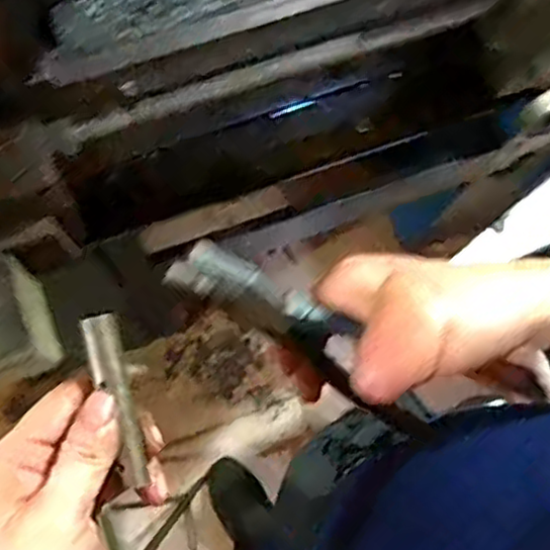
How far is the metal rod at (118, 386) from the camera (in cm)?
31.7
